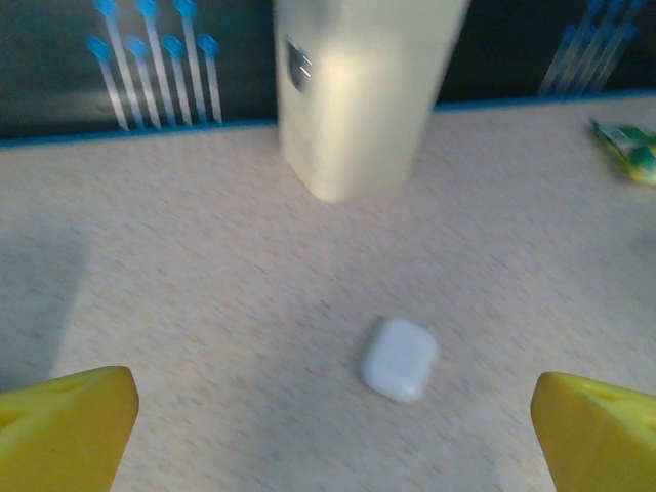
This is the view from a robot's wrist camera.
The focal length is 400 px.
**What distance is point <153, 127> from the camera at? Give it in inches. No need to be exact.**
19 inches

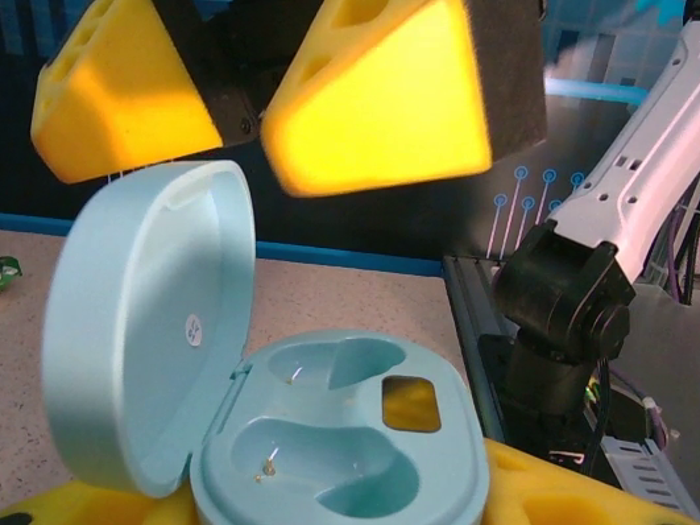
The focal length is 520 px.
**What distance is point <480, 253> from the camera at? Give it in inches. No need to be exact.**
28 inches

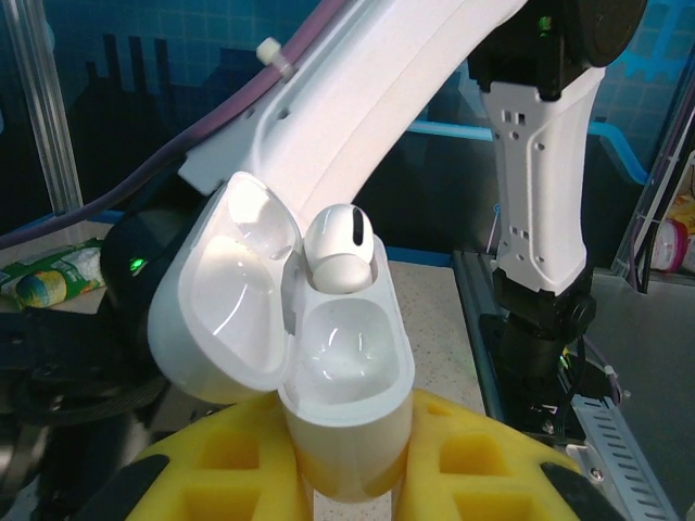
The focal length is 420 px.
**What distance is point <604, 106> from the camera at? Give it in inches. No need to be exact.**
25 inches

